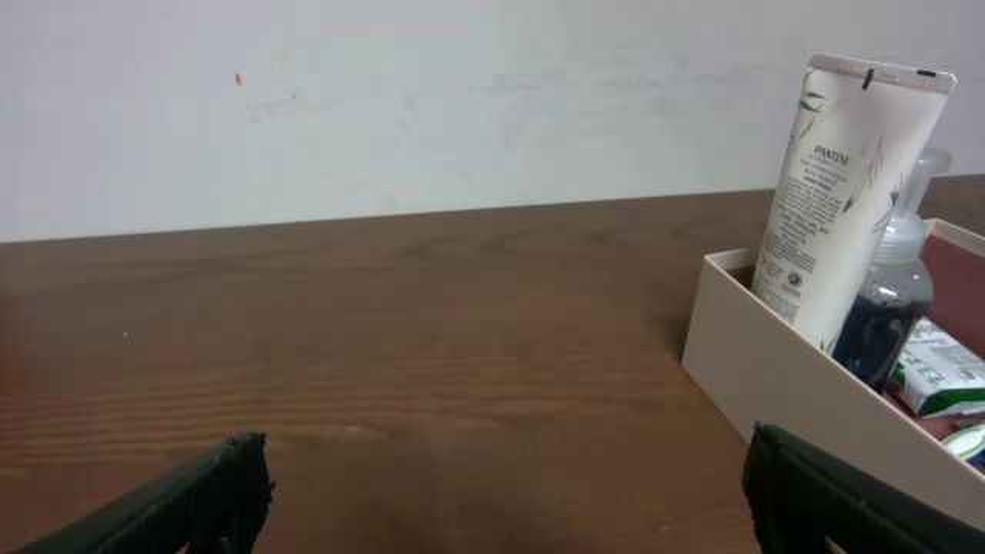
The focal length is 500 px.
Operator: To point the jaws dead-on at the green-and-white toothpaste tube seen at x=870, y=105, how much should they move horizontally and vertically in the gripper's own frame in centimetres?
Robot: right 16.8cm and up 4.4cm
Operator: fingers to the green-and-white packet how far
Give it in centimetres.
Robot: 34.5cm
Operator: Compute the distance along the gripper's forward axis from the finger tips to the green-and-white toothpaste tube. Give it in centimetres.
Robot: 16.4cm
